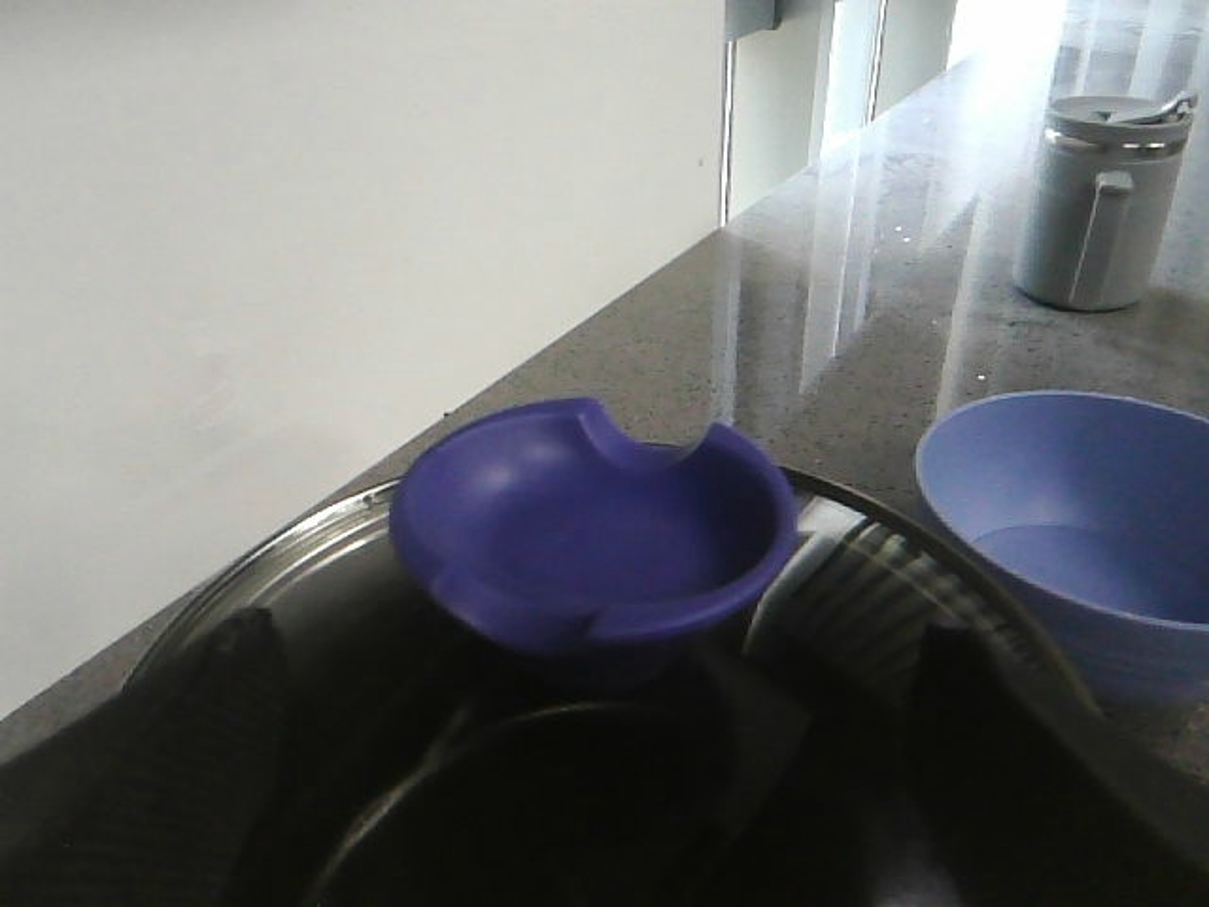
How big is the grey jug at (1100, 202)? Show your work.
True span ≈ 13.8 cm
Opposite edges: (1077, 309), (1123, 97)
Span in pixels = √((1123 − 1077)² + (309 − 97)²) = 217 px
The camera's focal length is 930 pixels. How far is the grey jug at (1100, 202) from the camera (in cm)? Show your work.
Depth = focal length × true span ÷ span in pixels = 930 × 13.8 ÷ 217 = 59.1 cm
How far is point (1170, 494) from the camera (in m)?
0.392
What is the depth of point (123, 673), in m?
0.363
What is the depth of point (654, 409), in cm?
52.7
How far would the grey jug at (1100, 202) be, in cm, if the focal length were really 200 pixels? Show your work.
Depth = focal length × true span ÷ span in pixels = 200 × 13.8 ÷ 217 = 12.7 cm
